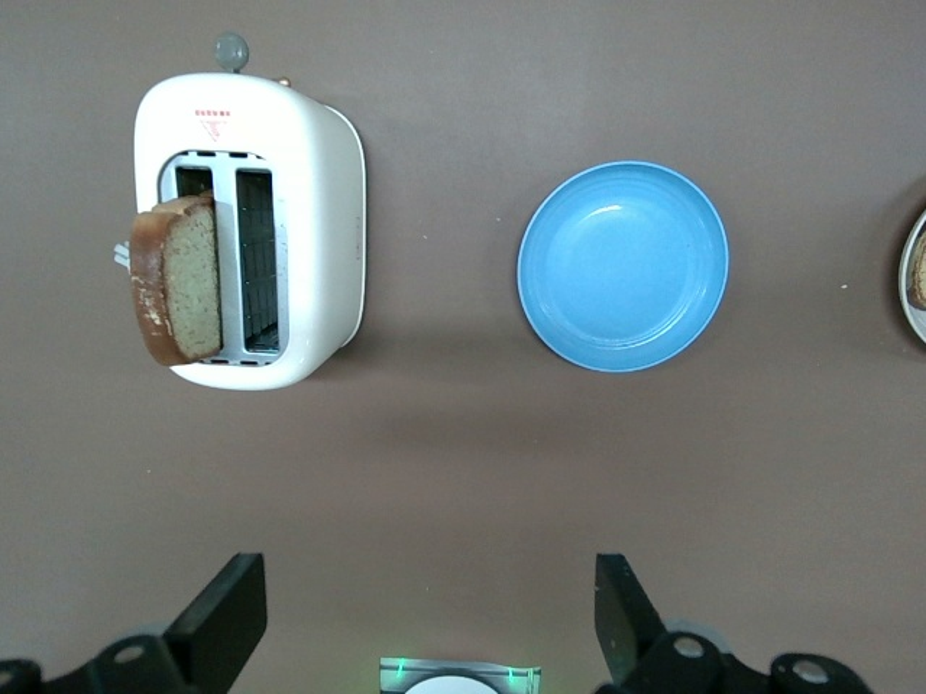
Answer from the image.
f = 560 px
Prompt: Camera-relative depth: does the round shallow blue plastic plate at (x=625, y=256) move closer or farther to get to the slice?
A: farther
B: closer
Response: B

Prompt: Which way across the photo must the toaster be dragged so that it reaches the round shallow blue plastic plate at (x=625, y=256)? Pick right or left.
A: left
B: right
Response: B

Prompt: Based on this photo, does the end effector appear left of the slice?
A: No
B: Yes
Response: A

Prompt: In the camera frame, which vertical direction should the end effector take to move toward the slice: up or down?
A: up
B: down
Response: A

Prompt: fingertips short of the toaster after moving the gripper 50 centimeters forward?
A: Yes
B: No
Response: B

